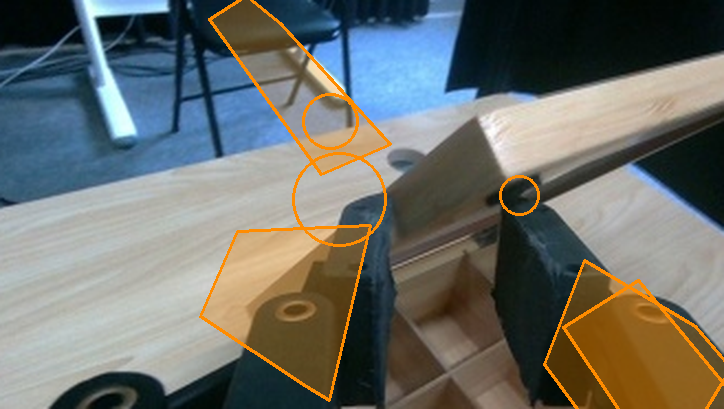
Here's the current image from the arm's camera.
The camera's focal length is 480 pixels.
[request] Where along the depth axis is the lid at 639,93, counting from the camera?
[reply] 109mm
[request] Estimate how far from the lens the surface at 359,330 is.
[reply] 75mm
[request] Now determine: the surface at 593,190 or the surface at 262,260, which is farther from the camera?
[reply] The surface at 593,190
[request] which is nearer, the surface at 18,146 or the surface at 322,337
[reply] The surface at 322,337
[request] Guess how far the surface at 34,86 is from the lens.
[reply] 1726mm
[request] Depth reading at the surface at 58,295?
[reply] 364mm
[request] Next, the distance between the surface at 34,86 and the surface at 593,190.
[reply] 1863mm
